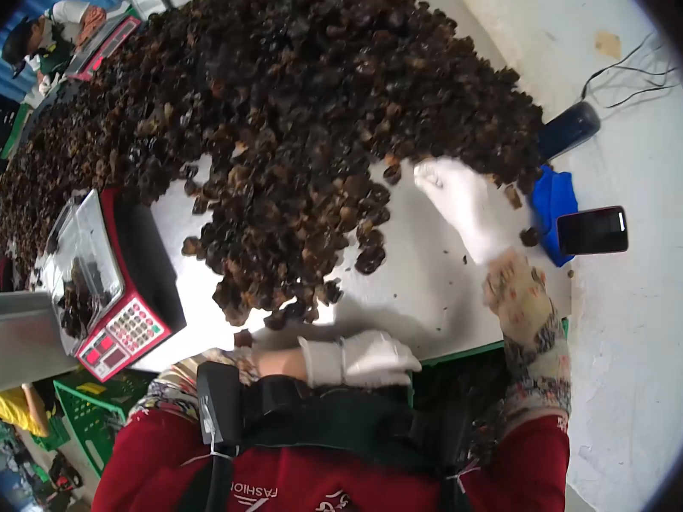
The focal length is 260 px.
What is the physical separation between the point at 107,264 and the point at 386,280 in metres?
0.461

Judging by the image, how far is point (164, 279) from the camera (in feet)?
1.306

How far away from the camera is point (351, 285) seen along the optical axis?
400 mm

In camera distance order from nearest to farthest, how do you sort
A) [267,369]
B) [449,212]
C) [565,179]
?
[267,369]
[449,212]
[565,179]

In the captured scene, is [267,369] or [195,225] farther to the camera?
[195,225]

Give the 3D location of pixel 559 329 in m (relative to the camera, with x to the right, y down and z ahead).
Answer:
(0.265, 0.086, 0.224)

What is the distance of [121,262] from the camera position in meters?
0.316

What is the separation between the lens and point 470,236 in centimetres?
28.8

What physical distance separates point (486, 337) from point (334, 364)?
0.329m

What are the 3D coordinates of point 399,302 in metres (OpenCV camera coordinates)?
(0.090, 0.072, 0.396)

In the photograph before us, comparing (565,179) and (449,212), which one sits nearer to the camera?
(449,212)

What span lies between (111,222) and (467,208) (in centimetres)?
55.3

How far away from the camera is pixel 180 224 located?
41.2 centimetres

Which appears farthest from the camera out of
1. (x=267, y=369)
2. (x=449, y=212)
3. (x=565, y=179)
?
(x=565, y=179)

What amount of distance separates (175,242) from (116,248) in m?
0.116

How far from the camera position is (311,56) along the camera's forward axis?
0.324 metres

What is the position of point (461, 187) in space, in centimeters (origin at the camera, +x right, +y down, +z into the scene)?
(14.2, -8.1, 27.8)

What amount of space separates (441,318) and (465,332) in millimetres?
80

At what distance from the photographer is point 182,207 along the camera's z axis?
412 mm

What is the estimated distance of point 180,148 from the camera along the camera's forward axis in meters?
0.387

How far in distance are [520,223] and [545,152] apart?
165 mm

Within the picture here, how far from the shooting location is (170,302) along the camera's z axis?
39.0cm
